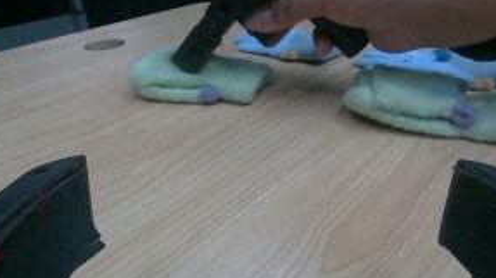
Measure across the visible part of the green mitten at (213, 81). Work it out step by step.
Actual span: about 10.6 cm
Endpoints: (133, 68), (259, 89)
Span in the image = sqrt((259 - 133)^2 + (89 - 68)^2) = 128 px
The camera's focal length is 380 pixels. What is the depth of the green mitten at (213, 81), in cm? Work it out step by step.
Distance = focal length * actual span / span in the image = 380 * 10.6 / 128 = 31.5 cm
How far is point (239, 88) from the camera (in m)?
0.299
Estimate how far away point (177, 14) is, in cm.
58.5
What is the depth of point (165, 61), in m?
0.317
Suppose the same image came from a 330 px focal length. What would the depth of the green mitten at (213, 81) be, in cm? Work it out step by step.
Distance = focal length * actual span / span in the image = 330 * 10.6 / 128 = 27.3 cm
